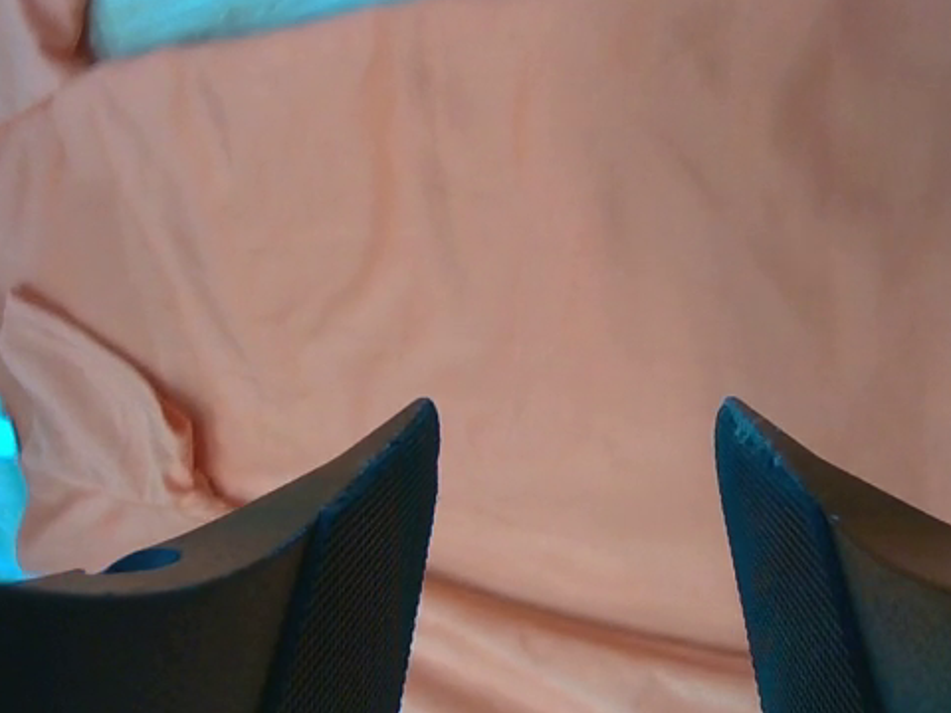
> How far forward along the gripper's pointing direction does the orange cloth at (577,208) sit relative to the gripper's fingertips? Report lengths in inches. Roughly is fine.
About 4 inches
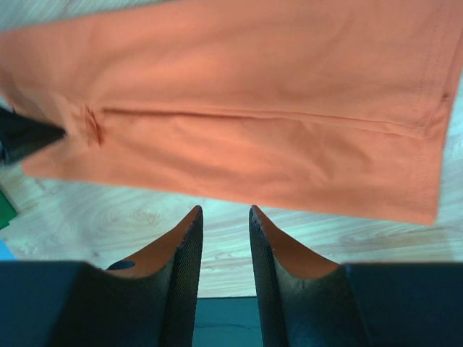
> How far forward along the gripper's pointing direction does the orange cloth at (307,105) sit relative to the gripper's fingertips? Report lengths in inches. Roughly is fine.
About 5 inches
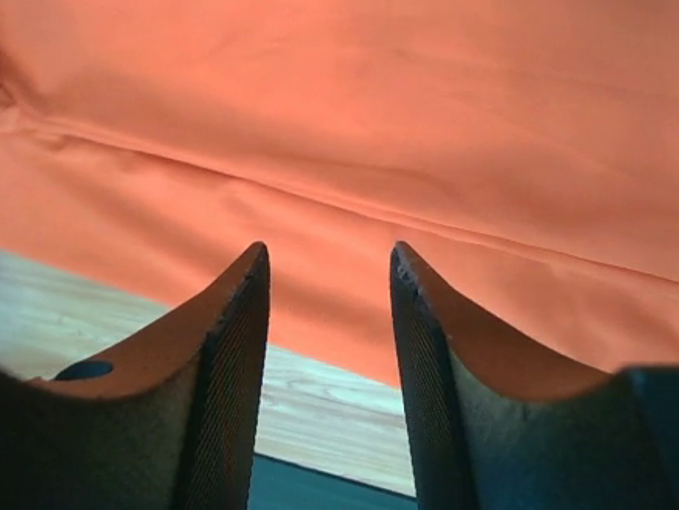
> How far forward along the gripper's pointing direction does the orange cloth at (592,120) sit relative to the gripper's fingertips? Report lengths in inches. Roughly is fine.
About 3 inches
